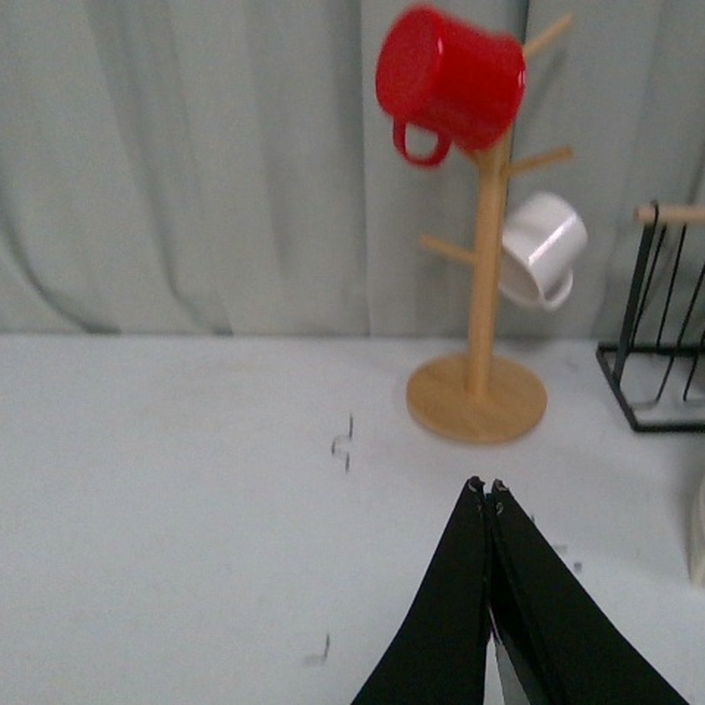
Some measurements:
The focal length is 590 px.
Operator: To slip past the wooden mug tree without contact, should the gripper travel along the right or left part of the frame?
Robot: left
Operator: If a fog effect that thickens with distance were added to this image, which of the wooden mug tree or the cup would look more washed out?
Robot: the wooden mug tree
